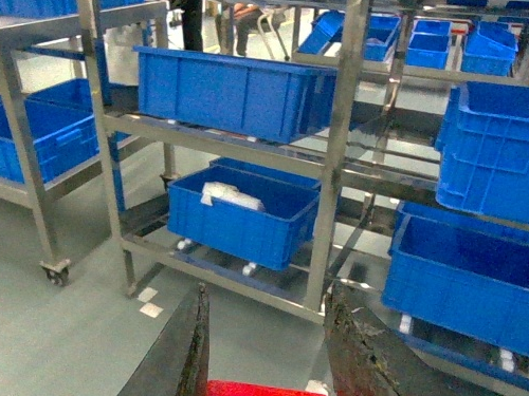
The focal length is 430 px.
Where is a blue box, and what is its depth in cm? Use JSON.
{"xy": [276, 101], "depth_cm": 95.9}
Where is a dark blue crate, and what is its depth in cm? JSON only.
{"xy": [267, 237], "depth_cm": 121.7}
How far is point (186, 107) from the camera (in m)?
1.08
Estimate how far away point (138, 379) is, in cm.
7.0
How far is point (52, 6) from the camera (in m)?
1.33
